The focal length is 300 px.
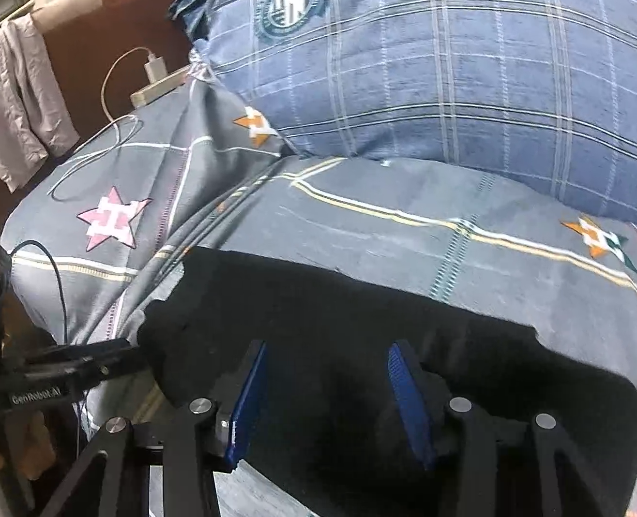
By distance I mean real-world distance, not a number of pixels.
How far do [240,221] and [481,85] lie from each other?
0.350 metres

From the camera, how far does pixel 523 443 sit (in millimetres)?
53

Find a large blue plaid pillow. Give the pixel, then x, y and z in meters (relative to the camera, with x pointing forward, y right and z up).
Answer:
[443,59], at (0.293, 0.157, 0.255)

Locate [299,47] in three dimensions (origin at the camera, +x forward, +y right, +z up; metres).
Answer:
(0.382, -0.031, 0.332)

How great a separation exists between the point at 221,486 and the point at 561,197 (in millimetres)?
481

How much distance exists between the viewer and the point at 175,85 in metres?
0.513

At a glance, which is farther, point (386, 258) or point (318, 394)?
point (386, 258)

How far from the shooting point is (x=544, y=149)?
277 millimetres

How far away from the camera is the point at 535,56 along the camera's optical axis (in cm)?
22.5

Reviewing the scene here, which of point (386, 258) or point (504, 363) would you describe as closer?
point (504, 363)

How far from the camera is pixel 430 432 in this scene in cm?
6.3

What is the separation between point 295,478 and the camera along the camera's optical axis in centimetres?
13.3

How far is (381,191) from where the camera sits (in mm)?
336

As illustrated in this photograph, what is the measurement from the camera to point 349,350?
171mm

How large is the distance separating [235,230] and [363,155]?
0.745 ft

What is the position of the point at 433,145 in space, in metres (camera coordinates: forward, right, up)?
(0.364, 0.155, 0.155)

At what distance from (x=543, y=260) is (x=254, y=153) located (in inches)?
16.87

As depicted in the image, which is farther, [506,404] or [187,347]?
[187,347]
